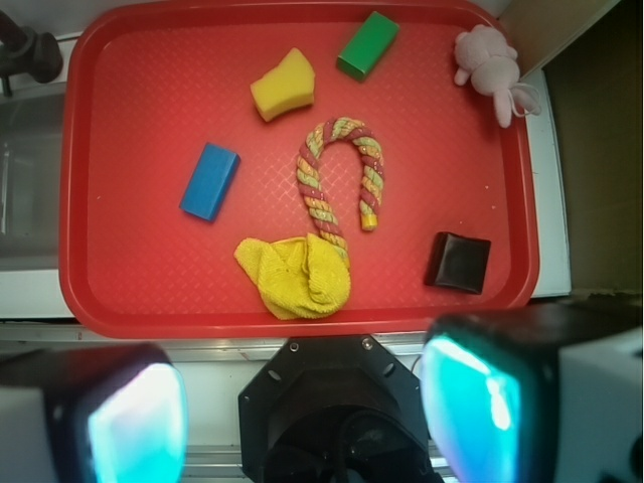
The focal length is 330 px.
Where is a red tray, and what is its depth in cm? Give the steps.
Location: (121, 292)
Opposite edges: (62, 169), (529, 169)
Span in pixels = 529 - 62 = 467 px
Physical span ~ 40.2 cm
Distance = focal length * physical span / span in pixels = 330 * 40.2 / 467 = 28.4 cm
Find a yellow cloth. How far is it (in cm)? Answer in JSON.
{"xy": [296, 274], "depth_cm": 26.3}
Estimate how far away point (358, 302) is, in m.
0.28
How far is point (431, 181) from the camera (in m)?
0.29
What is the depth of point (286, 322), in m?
0.27
